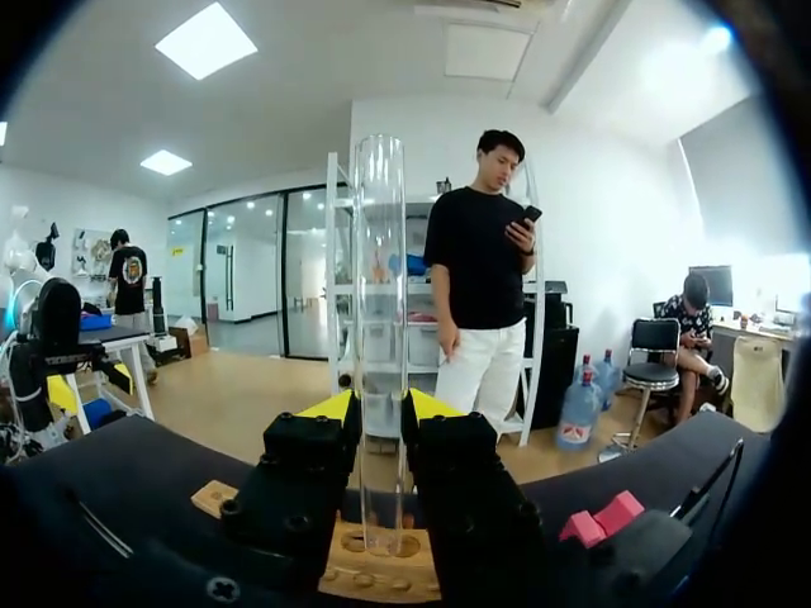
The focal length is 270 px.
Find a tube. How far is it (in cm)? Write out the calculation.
Position in the image: (378, 212)
Opposite edges: (355, 344), (406, 344)
Span in the image = 406 − 355 = 51 px
Actual span ≈ 1.9 cm
Distance = focal length × actual span ÷ span in the image = 270 × 1.9 ÷ 51 = 10.1 cm
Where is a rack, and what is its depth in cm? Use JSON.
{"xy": [338, 205], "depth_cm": 136.5}
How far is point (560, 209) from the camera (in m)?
1.66
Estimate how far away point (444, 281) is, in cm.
102.2
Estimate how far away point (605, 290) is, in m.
1.62
